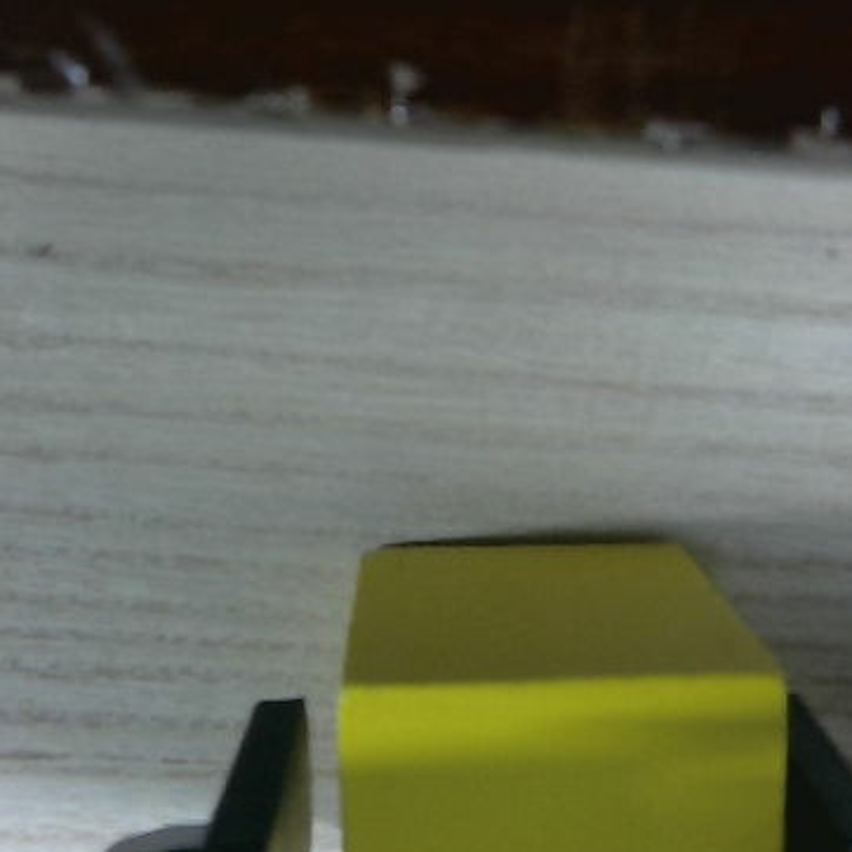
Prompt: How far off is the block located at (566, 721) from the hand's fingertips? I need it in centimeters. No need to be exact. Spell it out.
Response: Six centimetres

